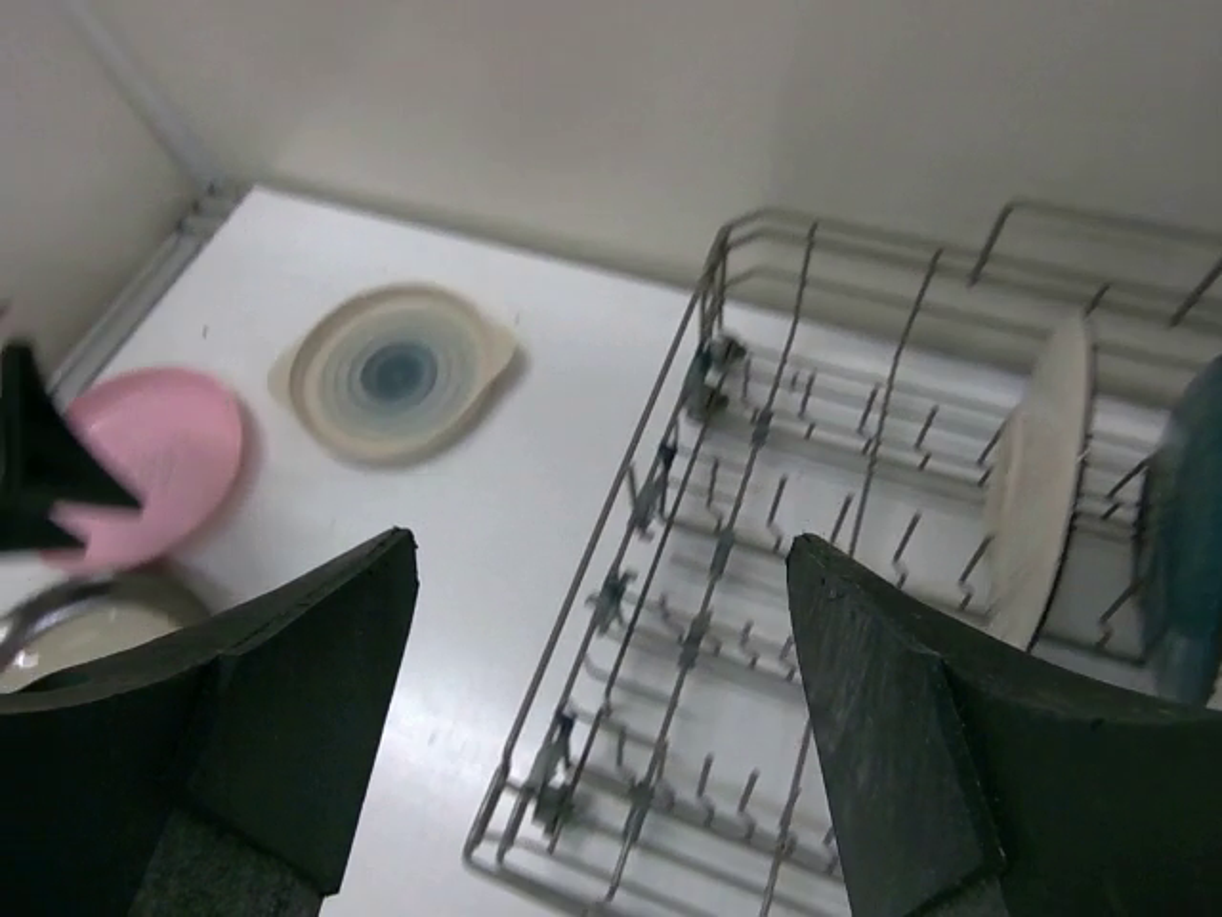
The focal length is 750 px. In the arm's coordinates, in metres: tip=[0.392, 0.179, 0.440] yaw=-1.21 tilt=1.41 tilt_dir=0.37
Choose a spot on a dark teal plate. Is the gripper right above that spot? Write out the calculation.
Dark teal plate: pixel (1177, 558)
Going straight down, the gripper lands at: (672, 792)
Error right in the image ~ 0.269 m
Error up in the image ~ 0.091 m
Image right, in the arm's axes = (cos(yaw), sin(yaw)) = (cos(-1.21), sin(-1.21)) = (0.353, -0.936)
Image up, in the arm's axes = (-sin(yaw), cos(yaw)) = (0.936, 0.353)
Move = error right * image right + error up * image up = 0.269 * (0.353, -0.936) + 0.091 * (0.936, 0.353) = (0.180, -0.220) m
Goal = tip + move = (0.392, 0.179) + (0.180, -0.220) = (0.572, -0.041) m
Distance to move = sqrt(0.180**2 + (-0.220)**2) = 0.284 m
Lined up (within 0.02 m)? 0.284 >= 0.02, so no
